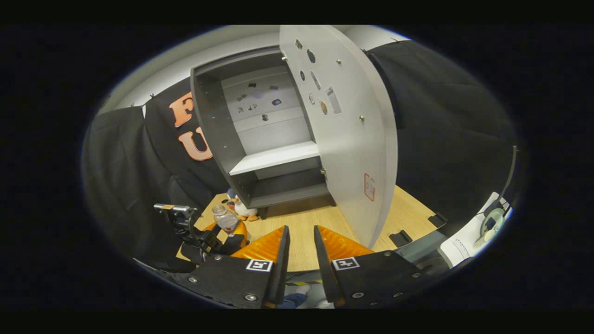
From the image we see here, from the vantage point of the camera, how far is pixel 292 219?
0.67 metres

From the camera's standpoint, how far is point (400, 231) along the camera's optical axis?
1.336 feet

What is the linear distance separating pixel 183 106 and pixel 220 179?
76.1cm

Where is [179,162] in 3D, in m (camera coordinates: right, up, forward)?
(-0.991, 0.077, 0.940)

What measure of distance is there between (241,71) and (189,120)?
58.8cm

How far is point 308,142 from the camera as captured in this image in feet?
2.60

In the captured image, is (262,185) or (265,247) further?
(262,185)

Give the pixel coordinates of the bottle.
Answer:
(225, 218)

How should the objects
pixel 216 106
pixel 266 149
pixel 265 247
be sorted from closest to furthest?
pixel 265 247 < pixel 216 106 < pixel 266 149

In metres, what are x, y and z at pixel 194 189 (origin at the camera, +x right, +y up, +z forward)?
(-0.905, -0.183, 1.058)

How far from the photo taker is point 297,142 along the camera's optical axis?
87.6 cm

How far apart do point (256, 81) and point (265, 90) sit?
0.09m

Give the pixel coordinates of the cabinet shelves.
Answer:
[274, 157]

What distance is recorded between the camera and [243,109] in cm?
73.1

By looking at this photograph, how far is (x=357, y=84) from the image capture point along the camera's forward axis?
0.14m

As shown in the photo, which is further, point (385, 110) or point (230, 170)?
point (230, 170)

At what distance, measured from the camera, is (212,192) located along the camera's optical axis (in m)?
1.15

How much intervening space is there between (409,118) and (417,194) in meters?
0.77

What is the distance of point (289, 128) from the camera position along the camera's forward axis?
0.83m
